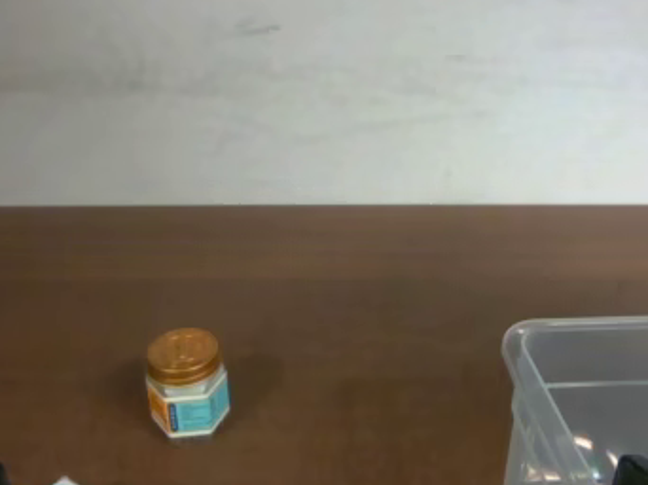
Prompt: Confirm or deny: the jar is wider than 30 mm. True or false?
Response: True.

